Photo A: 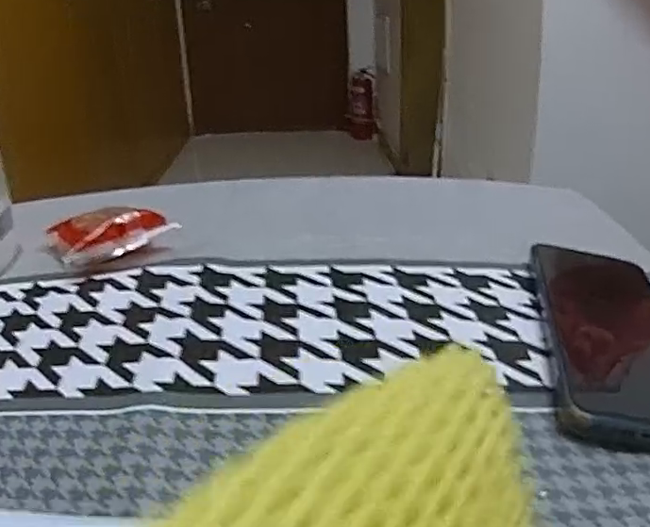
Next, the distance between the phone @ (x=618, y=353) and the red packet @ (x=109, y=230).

28 cm

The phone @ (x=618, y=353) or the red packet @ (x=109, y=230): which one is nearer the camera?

the phone

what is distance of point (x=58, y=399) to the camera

22 cm

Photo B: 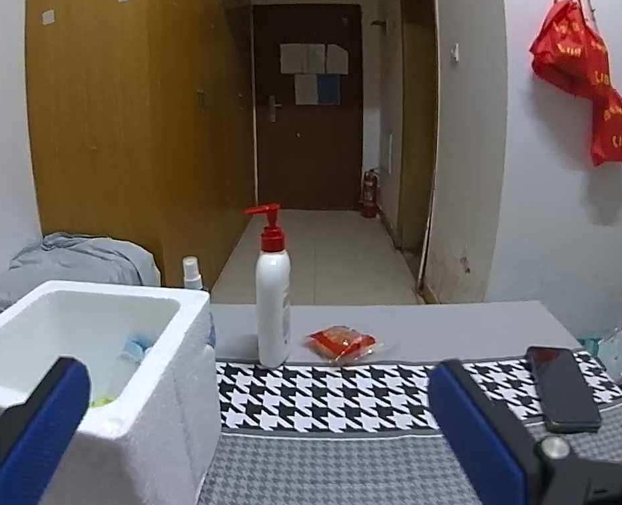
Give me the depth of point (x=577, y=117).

122 cm

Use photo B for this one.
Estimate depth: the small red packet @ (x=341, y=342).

52 cm

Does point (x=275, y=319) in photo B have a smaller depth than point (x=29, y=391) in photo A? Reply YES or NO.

NO

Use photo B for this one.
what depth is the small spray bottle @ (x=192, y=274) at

50 cm

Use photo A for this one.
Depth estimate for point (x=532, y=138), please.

123 cm

